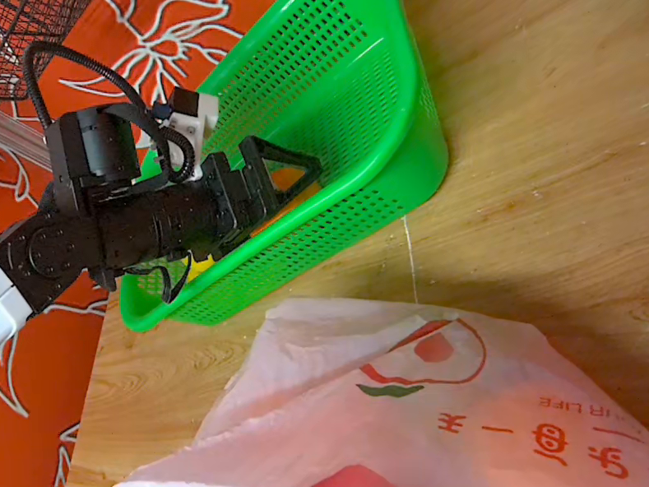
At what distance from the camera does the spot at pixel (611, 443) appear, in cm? 27.7 cm
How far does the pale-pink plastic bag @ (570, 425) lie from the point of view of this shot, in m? 0.284 m
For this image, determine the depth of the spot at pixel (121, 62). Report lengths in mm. 721 mm
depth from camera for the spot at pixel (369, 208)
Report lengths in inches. 18.0 in
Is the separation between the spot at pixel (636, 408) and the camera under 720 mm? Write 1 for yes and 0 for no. 1
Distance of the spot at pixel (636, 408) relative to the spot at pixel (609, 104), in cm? 17.6 cm
